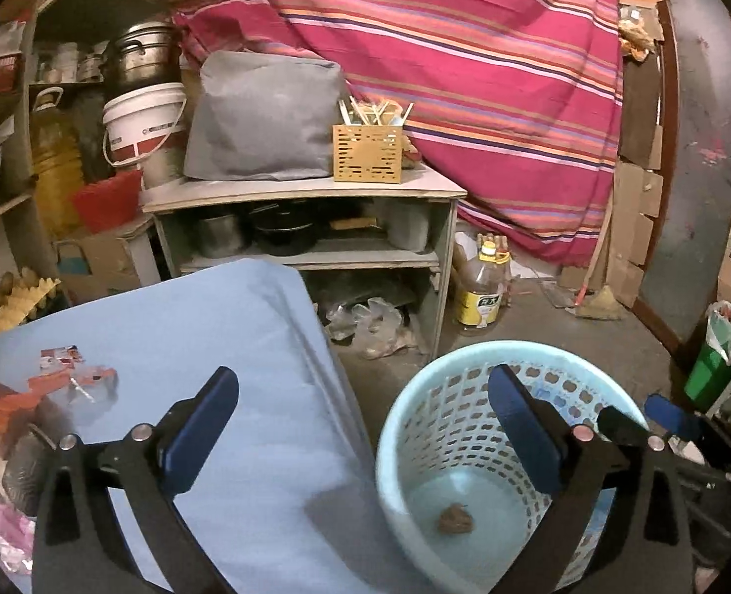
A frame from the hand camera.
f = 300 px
Seen from the camera, of the pale blue basket at pixel (410, 413) and the blue-covered desk at pixel (242, 364) the further one is the blue-covered desk.
The Euclidean distance from the crumpled brown paper at pixel (455, 517) to the spot at (554, 240) measures 122 cm.
Measured from the camera, the spot at (505, 217) is 106 cm away.
The range from the camera to the crumpled brown paper at pixel (455, 517) is 29 cm.
The spot at (363, 250) appears at a camera distance of 79 cm.
Judging by eye, the spot at (477, 373) is 28 cm from the camera.
The offset in depth of the spot at (416, 199) relative to the spot at (146, 415) is 50 cm.
